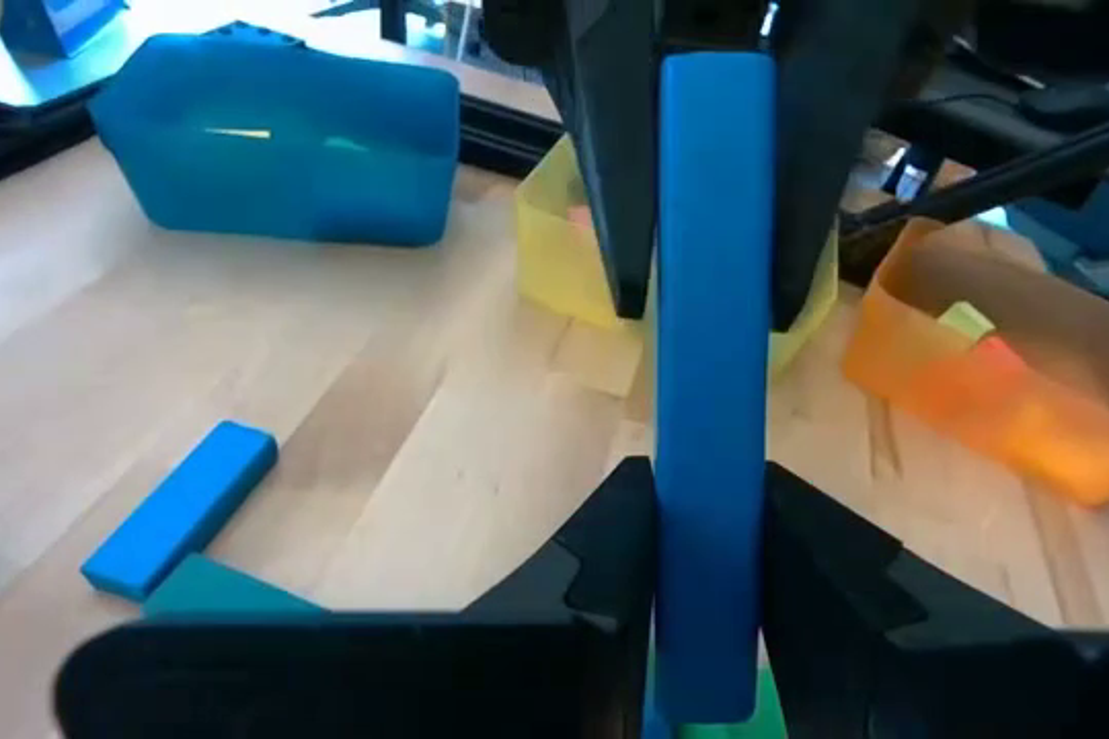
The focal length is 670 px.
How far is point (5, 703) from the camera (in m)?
0.211
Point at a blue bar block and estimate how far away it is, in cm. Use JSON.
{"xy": [171, 526], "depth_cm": 24.6}
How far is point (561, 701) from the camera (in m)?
0.036
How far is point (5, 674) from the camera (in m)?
0.216
